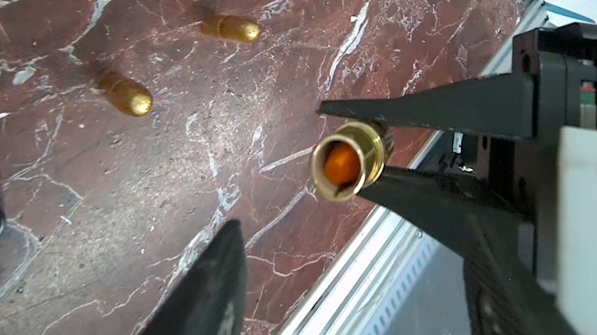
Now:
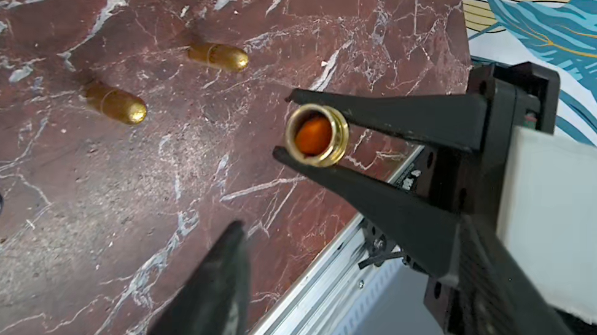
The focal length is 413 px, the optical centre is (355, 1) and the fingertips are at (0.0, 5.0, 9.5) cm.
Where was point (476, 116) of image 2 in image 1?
[523, 99]
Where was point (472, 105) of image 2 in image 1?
[516, 87]
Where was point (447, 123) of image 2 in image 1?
[490, 114]
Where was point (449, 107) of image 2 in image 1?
[491, 92]
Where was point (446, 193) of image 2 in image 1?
[506, 180]
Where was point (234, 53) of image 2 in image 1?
[246, 26]
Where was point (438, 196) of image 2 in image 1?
[498, 181]
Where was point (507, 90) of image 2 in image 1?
[554, 63]
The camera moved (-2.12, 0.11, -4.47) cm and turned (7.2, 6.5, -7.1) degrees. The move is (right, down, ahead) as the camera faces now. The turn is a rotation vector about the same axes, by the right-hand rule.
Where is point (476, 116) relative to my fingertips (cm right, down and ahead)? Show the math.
Same point in image 1: (523, 99)
Lens distortion: small
Without the rotation = (523, 99) rotated by (-7.2, -6.5, 7.1) degrees = (460, 168)
Parallax in y = 168 - 116 = 52 px
Pixels from centre = 168 - 1 = 167 px
Depth = (focal length * move down - pixels from centre * move ahead) / parallax = (413 * 0.11 - 167 * (-4.47)) / 52 = (45.43 - (-746.49)) / 52 = 791.92 / 52 = 15.2 cm
Right of the camera: about 4.5 cm
Down from the camera: about 4.0 cm
Offset = (right, down, depth) - fingertips = (4.5, 4.0, 15.2) - (0.0, 5.0, 9.5) = (4.5, -1.0, 5.7) cm
Between the fingers? no
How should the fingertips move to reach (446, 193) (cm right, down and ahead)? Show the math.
Same point in image 1: (506, 180)
Lens distortion: small
Without the rotation = (506, 180) rotated by (-7.2, -6.5, 7.1) degrees = (436, 254)
Parallax in y = 254 - 193 = 61 px
Pixels from centre = 254 - 1 = 253 px
Depth = (focal length * move down - pixels from centre * move ahead) / parallax = (413 * 0.11 - 253 * (-4.47)) / 61 = (45.43 - (-1130.91)) / 61 = 1176.34 / 61 = 19.3 cm
Right of the camera: about 4.3 cm
Down from the camera: about 8.4 cm
Offset = (right, down, depth) - fingertips = (4.3, 8.4, 19.3) - (0.0, 5.0, 9.5) = (4.3, 3.4, 9.8) cm
Between the fingers? no
